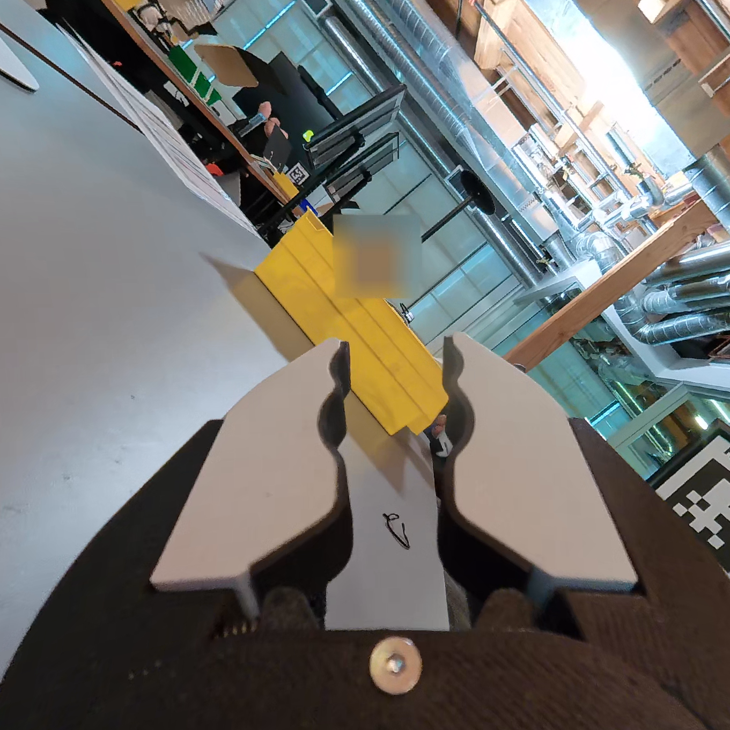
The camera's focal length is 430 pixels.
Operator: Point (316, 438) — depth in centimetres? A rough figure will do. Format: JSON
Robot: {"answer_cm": 9}
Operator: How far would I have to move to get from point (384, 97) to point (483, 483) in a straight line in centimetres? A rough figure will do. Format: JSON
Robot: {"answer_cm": 133}
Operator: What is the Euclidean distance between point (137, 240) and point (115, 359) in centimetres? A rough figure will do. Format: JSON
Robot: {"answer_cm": 15}
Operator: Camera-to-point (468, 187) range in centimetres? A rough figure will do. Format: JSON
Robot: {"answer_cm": 341}
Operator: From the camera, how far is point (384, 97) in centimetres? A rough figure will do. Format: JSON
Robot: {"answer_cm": 118}
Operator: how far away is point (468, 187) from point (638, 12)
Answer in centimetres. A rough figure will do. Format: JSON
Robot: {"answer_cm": 143}
